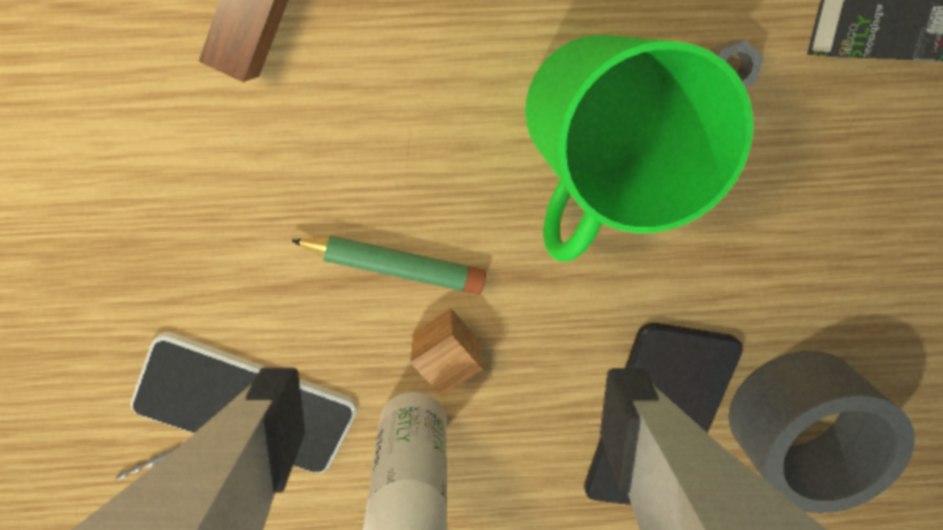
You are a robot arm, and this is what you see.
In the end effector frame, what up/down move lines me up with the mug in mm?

16 millimetres up

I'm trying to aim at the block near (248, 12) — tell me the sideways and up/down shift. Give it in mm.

104 millimetres to the left; 86 millimetres up

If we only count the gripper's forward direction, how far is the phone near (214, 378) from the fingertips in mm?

198 millimetres

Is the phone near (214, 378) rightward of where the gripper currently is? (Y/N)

N

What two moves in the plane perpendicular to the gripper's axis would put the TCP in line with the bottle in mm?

27 millimetres to the left; 170 millimetres down

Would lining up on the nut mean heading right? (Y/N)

Y

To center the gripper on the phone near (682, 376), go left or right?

right

